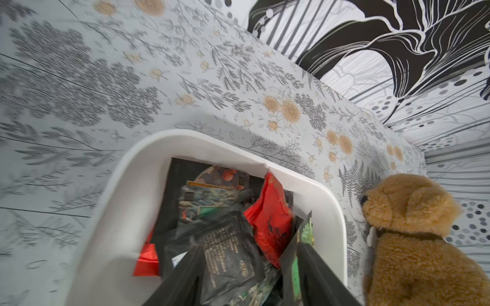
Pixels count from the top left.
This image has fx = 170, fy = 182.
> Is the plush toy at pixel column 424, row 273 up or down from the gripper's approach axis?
Down
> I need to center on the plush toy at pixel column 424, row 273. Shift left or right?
Right
